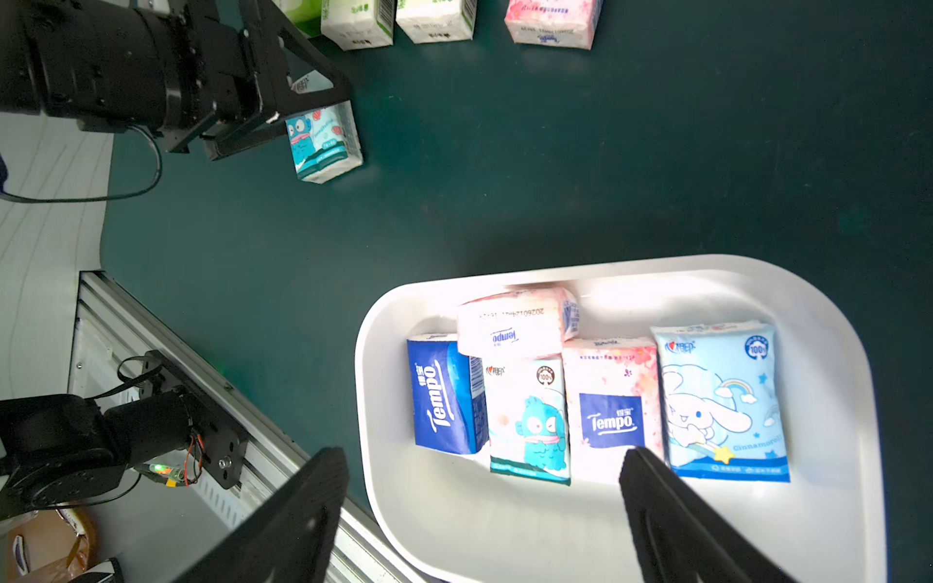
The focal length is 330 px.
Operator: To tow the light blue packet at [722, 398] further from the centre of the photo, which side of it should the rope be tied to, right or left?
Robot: Right
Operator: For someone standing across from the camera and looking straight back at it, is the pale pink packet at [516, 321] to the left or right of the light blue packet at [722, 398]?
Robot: Right
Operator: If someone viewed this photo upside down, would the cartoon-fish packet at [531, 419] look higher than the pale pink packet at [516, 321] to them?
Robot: Yes
